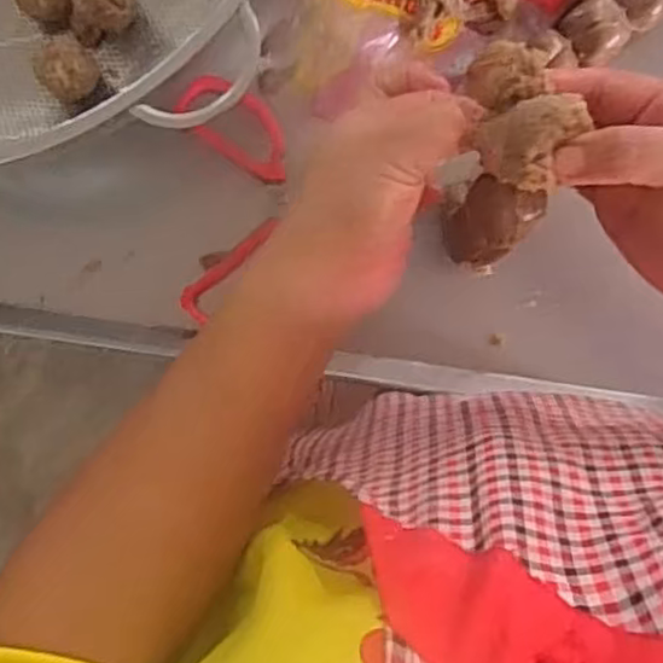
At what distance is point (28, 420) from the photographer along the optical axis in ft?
4.311

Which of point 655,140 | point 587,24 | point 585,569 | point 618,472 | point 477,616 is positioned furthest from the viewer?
point 587,24

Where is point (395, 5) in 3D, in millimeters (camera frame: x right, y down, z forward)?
(36, -185, 449)

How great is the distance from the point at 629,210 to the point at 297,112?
21.0cm

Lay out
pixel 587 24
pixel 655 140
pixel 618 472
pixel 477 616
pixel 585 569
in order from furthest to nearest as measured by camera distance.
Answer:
pixel 587 24
pixel 618 472
pixel 655 140
pixel 585 569
pixel 477 616

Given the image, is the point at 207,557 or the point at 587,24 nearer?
the point at 207,557

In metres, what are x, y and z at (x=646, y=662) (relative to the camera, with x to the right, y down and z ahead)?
(0.084, 0.088, 0.227)

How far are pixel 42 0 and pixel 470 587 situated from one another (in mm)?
398

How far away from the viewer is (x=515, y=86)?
1.048 feet

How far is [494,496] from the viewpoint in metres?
0.295

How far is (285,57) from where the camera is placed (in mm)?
467

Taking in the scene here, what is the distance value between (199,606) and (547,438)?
157 millimetres

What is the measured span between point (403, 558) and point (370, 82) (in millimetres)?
230

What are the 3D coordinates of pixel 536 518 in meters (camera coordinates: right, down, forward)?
(0.070, 0.063, 0.285)

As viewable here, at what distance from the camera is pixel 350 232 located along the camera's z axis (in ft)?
1.064

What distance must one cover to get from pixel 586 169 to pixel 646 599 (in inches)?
5.93

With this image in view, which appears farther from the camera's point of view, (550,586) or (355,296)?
(355,296)

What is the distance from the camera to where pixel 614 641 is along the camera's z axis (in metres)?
0.238

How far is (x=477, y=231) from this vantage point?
360mm

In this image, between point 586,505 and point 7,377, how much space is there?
3.819 ft

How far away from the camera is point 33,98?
0.482 m

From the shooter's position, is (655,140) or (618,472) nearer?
(655,140)

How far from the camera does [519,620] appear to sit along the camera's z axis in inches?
9.44
